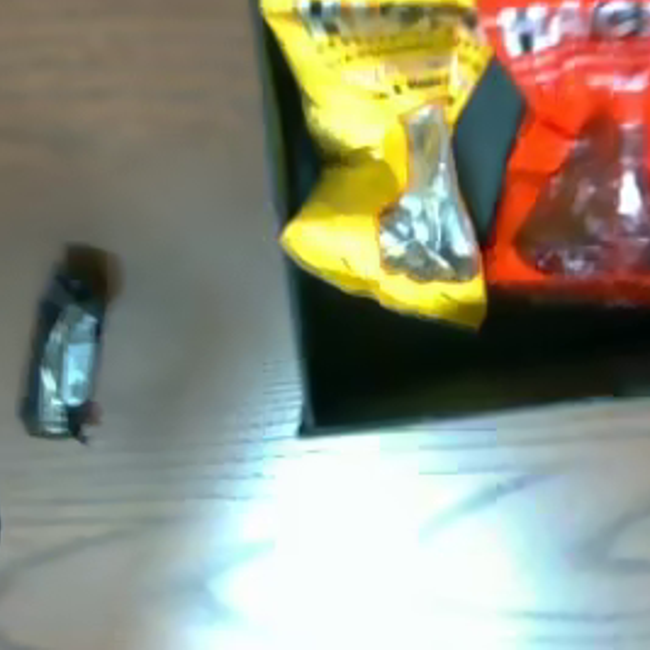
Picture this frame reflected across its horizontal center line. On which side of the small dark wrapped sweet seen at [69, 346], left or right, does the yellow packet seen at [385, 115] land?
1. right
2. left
1. right
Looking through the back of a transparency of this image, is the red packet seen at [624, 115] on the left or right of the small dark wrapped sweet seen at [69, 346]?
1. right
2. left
2. left
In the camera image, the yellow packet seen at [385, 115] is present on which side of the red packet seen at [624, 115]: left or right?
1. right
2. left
2. left
